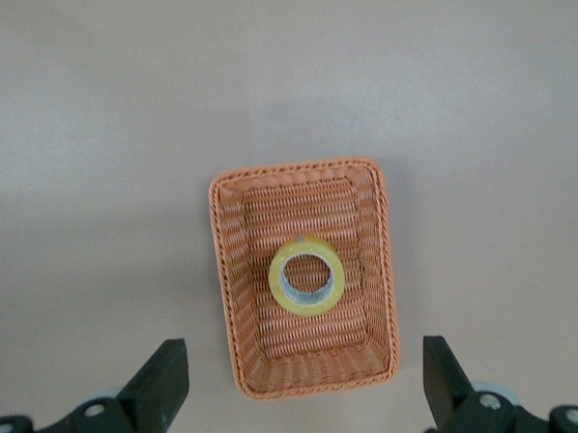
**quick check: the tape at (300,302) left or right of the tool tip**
left

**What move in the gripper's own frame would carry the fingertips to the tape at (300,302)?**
left: 31 mm, down: 143 mm, forward: 415 mm

